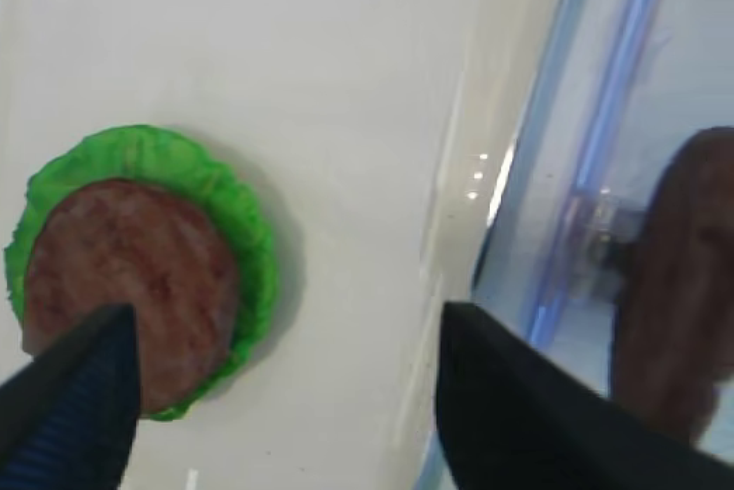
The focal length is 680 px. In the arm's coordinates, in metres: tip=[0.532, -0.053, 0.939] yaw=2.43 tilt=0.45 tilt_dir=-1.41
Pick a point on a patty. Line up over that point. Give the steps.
Patty: pixel (129, 285)
Where the gripper would land: (419, 238)
Gap right in the image ≈ -0.102 m
Gap up in the image ≈ -0.018 m
Image right, in the arm's axes = (cos(yaw), sin(yaw)) = (cos(2.43), sin(2.43)) = (-0.757, 0.653)
Image up, in the arm's axes = (-sin(yaw), cos(yaw)) = (-0.653, -0.757)
Move = gap right × image right + gap up × image up = -0.102 × (-0.757, 0.653) + (-0.018) × (-0.653, -0.757) = (0.089, -0.053) m
Target = tip + move = (0.532, -0.053) + (0.089, -0.053) = (0.621, -0.106) m
Length of the move = √(0.089² + (-0.053)²) = 0.104 m
Lined up before moving (within 0.02 m)? 0.104 ≥ 0.02, so no
